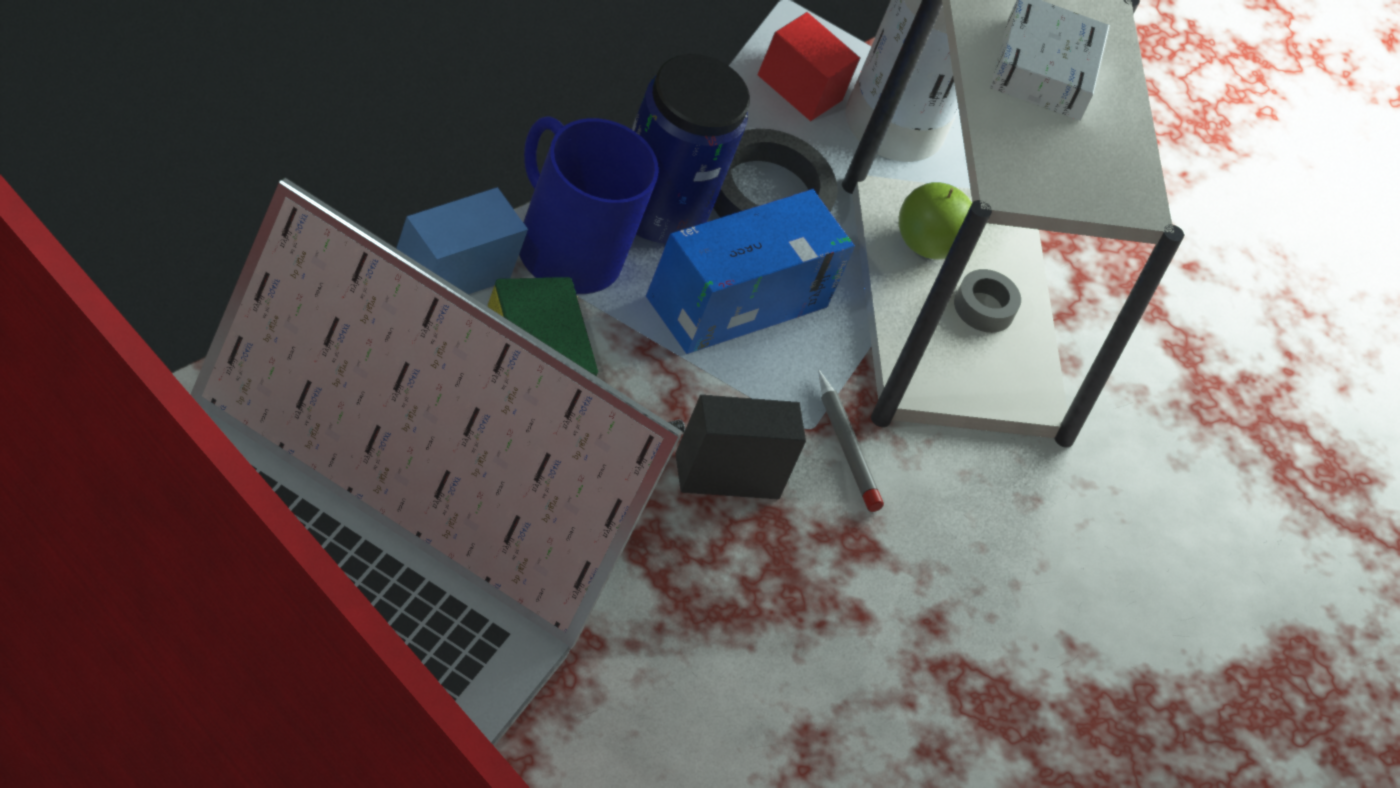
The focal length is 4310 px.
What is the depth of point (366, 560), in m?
3.178
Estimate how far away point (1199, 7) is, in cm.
382.3
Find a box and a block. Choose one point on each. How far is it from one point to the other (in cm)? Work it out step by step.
Box: pixel (749, 271), depth: about 337.0 cm
Block: pixel (466, 240), depth: about 333.3 cm
Offset in the image plane: about 22.1 cm
Depth offset = 337.0 - 333.3 = 3.7 cm
Straight-line distance = sqrt(offset in the image plane^2 + depth offset^2) = sqrt(22.1^2 + 3.7^2) = 22.4 cm
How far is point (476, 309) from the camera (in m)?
3.089
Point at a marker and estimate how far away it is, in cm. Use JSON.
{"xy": [850, 446], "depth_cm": 337.3}
